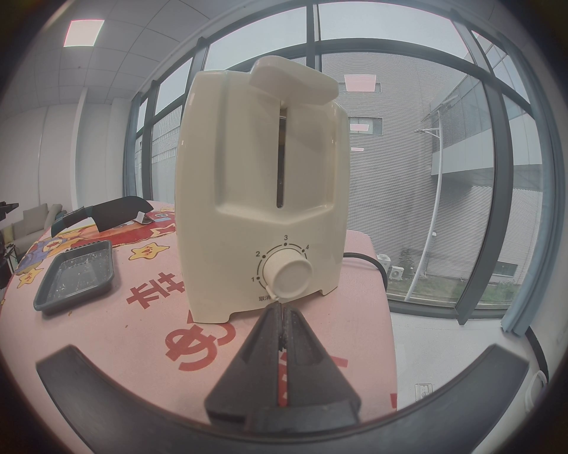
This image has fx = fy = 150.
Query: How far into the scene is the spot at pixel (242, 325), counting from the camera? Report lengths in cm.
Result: 9.8 centimetres.
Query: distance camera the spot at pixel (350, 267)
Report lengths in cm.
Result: 18.4 centimetres.
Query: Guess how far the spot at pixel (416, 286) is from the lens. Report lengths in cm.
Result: 90.0 centimetres.
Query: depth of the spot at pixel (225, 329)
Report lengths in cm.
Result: 9.3 centimetres.
